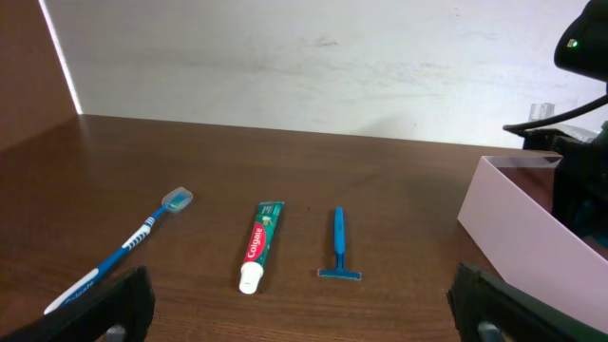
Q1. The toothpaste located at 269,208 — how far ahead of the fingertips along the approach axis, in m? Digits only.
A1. 0.256

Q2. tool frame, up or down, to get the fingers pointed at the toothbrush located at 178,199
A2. down

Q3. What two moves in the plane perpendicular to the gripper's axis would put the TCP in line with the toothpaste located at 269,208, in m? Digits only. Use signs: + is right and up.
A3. [-0.044, -0.139]

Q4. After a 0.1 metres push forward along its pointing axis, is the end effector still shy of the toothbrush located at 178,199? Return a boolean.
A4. true

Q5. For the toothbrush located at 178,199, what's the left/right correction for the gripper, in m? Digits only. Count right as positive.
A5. -0.162

